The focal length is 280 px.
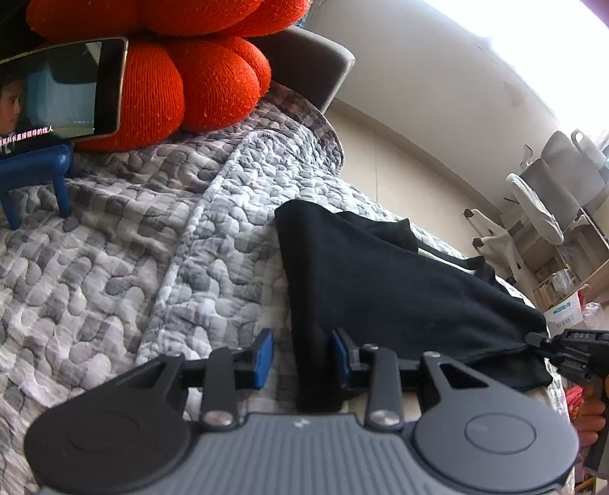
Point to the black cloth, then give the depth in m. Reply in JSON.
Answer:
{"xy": [381, 289], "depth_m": 0.200}

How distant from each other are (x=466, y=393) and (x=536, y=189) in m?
1.959

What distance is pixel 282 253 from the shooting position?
197mm

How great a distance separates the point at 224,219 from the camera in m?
0.195

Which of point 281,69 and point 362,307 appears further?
point 281,69

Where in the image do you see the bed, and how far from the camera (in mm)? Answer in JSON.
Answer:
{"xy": [114, 267], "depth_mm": 160}

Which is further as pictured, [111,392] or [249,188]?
[249,188]

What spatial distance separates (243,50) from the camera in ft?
0.921

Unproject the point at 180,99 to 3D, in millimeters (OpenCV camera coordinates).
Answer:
(-110, -155, 211)

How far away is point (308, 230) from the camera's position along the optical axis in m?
0.198

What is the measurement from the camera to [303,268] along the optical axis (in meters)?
0.183

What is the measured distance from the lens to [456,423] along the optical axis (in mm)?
54

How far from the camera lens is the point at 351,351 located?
0.114 metres

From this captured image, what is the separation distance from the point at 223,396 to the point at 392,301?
15.5 cm

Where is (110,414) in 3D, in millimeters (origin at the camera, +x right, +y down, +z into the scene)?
(-48, 37, 53)

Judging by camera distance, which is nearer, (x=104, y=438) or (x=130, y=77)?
(x=104, y=438)

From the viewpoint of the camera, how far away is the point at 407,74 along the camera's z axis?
1.449m

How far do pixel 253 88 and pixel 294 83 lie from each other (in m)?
0.180

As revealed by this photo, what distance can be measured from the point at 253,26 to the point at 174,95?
13.0 cm
